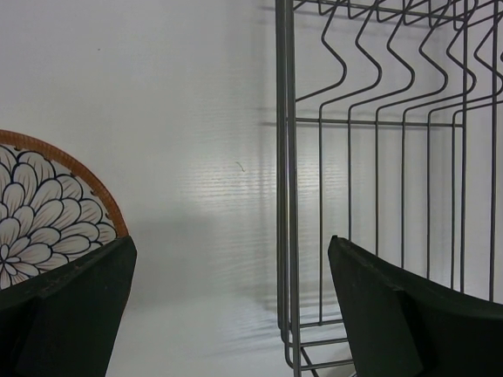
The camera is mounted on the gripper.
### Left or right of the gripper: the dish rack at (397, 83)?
right

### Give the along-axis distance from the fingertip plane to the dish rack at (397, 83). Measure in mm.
240

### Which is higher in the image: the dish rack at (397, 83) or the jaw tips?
the dish rack at (397, 83)

